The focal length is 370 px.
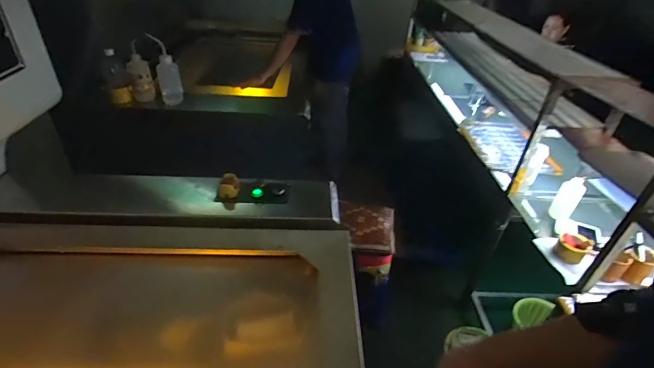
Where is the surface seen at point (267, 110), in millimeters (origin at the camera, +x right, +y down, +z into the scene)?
(-246, -302, 1514)

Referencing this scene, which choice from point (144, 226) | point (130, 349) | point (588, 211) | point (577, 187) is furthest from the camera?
point (588, 211)

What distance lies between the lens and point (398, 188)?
199.5 centimetres

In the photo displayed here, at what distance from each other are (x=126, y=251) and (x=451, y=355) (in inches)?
27.68

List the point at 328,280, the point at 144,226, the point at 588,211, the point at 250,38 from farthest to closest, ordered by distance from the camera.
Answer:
the point at 250,38 > the point at 588,211 > the point at 144,226 > the point at 328,280

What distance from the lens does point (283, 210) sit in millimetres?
929

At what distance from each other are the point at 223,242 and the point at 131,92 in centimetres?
90.4

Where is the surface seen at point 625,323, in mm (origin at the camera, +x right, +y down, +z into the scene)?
(325, 152, 401)

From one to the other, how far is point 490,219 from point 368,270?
622mm

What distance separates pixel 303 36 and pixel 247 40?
40.3 cm

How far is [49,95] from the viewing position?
2.732 ft

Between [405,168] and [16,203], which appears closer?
[16,203]

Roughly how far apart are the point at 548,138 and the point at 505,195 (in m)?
0.290

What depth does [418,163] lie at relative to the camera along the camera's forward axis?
6.030 feet

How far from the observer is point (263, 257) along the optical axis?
0.836 meters

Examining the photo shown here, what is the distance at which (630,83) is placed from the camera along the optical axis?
4.347ft

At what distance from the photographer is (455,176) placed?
1.726 m

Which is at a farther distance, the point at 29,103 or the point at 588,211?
the point at 588,211

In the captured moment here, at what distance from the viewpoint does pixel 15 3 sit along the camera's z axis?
727mm

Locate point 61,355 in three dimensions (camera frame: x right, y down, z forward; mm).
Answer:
(-629, 407, 872)

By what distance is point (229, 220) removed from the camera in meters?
0.881

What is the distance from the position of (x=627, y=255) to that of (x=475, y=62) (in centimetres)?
133.1

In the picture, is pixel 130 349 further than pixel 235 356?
Yes
